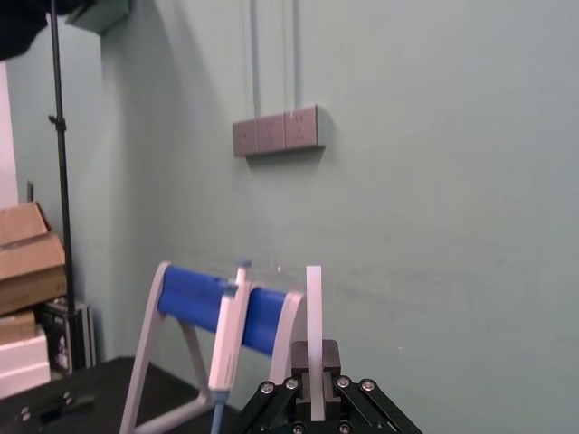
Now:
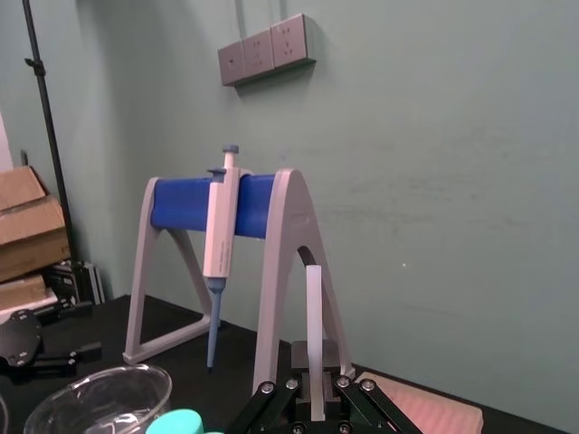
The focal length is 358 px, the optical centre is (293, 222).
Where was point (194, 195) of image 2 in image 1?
[204, 293]
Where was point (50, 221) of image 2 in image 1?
[49, 258]
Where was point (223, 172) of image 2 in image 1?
[235, 288]
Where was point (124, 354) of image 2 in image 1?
out of view
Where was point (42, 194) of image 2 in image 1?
[44, 231]
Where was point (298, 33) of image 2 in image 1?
[310, 123]
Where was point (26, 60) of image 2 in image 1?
[50, 117]
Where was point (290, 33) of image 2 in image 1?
[303, 121]
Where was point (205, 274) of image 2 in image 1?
[211, 385]
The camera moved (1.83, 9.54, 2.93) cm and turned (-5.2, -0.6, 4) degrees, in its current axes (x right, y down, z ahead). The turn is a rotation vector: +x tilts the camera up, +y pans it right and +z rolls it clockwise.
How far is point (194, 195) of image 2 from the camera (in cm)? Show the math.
Same point in image 1: (204, 293)
Lens distortion: small
Without the rotation = (204, 293) rotated by (5.2, 0.6, -4) degrees = (213, 265)
Disparity in y = 265 - 195 = 70 px
Pixels from centre = 265 - 222 = 43 px
Depth = (focal length * move down - pixels from centre * move ahead) / disparity = (358 * 9.54 - 43 * 2.93) / 70 = (3415.32 - 125.99) / 70 = 3289.33 / 70 = 47.0 cm
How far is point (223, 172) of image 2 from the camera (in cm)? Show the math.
Same point in image 1: (235, 288)
Lens distortion: small
Without the rotation = (235, 288) rotated by (5.2, 0.6, -4) degrees = (243, 258)
Disparity in y = 258 - 172 = 86 px
Pixels from centre = 258 - 222 = 36 px
Depth = (focal length * move down - pixels from centre * move ahead) / disparity = (358 * 9.54 - 36 * 2.93) / 86 = (3415.32 - 105.48) / 86 = 3309.84 / 86 = 38.5 cm
